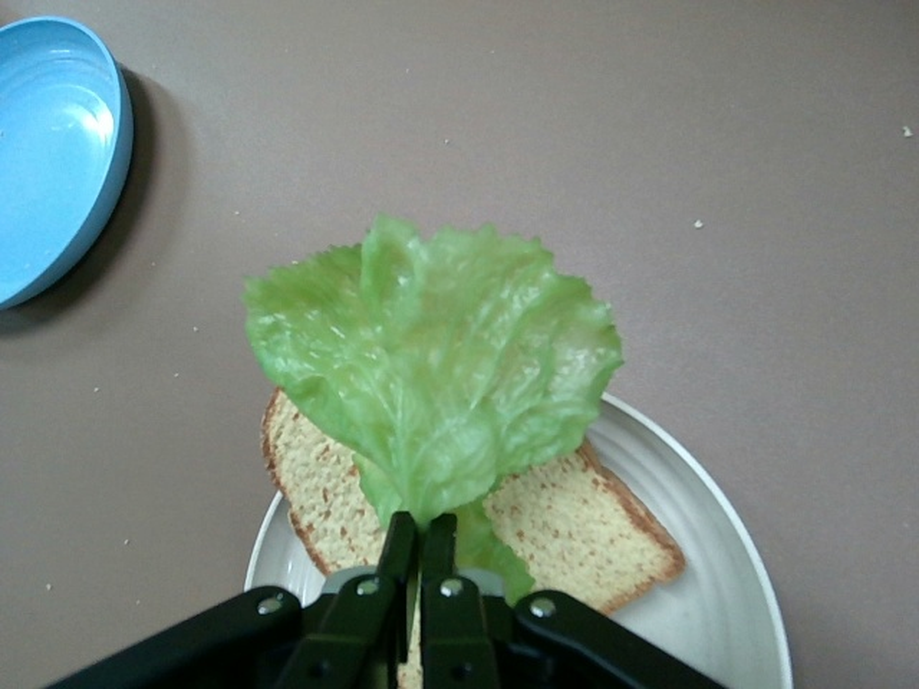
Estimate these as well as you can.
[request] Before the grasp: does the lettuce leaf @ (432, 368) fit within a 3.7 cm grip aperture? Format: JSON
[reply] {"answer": false}
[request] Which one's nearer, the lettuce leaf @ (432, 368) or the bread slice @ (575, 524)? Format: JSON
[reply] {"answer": "lettuce leaf"}
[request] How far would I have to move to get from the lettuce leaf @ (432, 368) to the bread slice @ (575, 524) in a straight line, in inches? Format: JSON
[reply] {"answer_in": 3.3}
